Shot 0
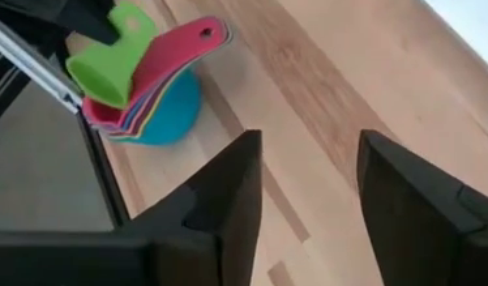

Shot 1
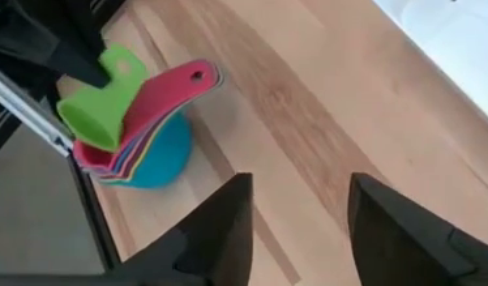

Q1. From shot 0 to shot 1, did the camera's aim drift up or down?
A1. up

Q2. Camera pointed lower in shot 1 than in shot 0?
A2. no

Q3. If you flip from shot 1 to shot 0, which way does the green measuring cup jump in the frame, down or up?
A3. up

